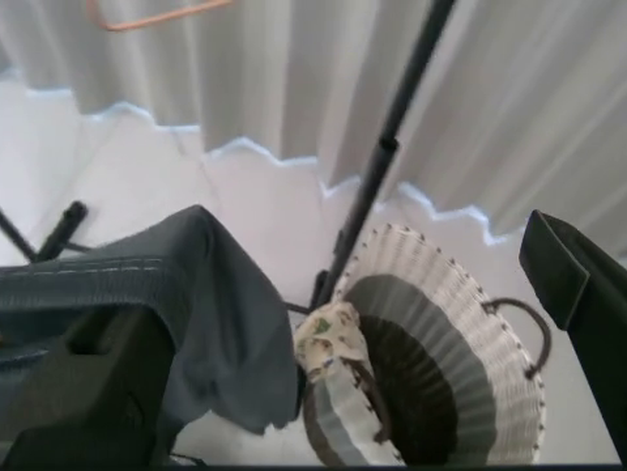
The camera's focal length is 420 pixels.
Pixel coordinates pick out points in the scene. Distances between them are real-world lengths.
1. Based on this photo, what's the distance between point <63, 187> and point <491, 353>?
119.9cm
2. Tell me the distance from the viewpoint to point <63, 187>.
123.7cm
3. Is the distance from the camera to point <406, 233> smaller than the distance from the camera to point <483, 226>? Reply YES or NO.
YES
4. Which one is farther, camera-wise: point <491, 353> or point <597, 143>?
point <597, 143>
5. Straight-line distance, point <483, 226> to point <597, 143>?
44.1cm
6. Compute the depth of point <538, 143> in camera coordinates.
108.8cm
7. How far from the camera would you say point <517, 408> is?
70.8cm
